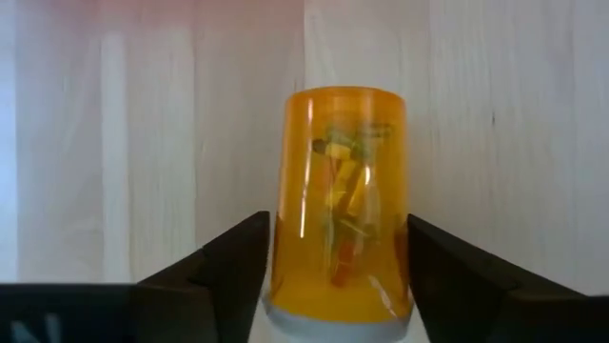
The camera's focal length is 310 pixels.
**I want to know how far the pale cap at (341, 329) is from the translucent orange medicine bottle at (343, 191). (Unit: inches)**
1.5

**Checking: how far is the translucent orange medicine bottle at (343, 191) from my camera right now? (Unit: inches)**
3.5

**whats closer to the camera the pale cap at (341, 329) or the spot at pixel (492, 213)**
pale cap at (341, 329)

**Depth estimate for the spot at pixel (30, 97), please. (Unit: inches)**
6.1

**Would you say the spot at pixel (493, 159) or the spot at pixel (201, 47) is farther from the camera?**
spot at pixel (201, 47)

